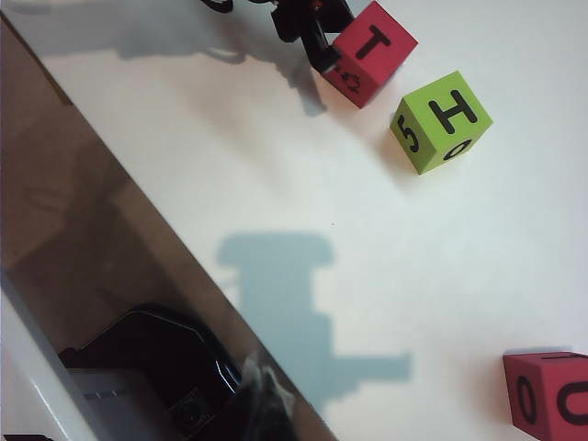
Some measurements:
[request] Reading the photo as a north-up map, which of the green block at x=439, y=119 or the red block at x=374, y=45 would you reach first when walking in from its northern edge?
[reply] the red block
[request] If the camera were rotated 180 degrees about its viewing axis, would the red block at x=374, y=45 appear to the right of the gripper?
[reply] no
